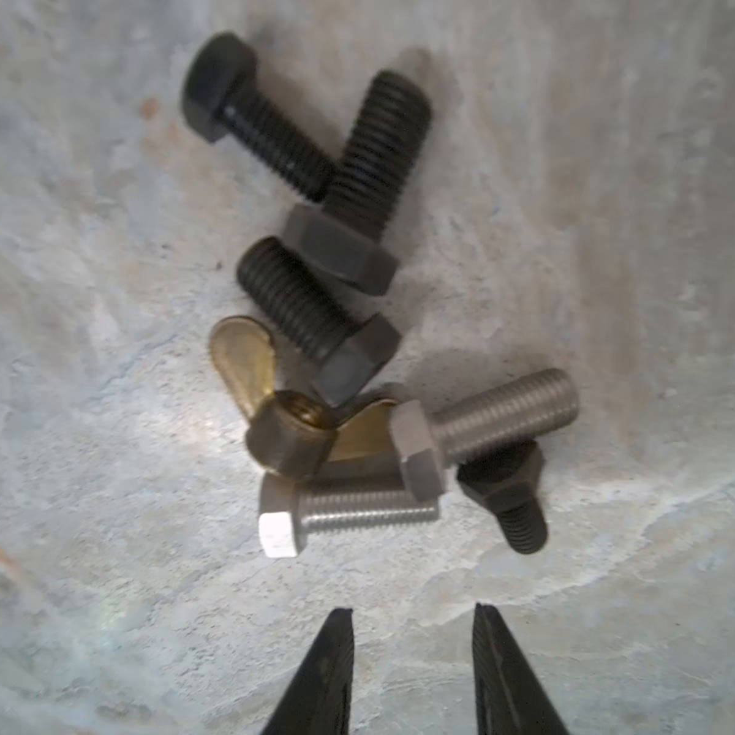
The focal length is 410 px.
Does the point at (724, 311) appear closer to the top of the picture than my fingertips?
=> Yes
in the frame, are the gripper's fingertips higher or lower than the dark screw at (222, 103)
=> Lower
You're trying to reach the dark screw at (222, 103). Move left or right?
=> Left
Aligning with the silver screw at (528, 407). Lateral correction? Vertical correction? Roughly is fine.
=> 33 mm to the right / 35 mm up
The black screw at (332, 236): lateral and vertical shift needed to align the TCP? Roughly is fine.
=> 15 mm to the left / 77 mm up
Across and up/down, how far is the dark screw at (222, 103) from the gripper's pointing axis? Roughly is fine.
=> 38 mm to the left / 100 mm up
